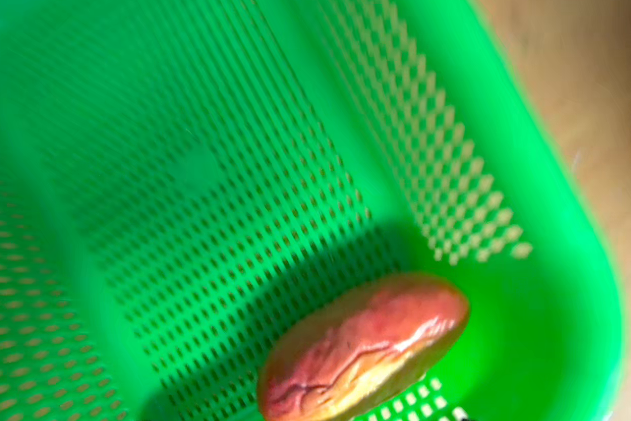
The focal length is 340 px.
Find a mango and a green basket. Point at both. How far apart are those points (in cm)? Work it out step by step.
Mango: pixel (361, 353), depth ≈ 16.9 cm
Green basket: pixel (562, 305), depth ≈ 12.4 cm
Offset in the image plane ≈ 7.1 cm
Depth offset = 16.9 - 12.4 = 4.5 cm
Total distance = sqrt(offset in the image plane^2 + depth offset^2) = sqrt(7.1^2 + 4.5^2) = 8.4 cm
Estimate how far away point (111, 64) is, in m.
0.218
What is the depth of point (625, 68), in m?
0.209
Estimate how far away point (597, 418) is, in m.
0.119
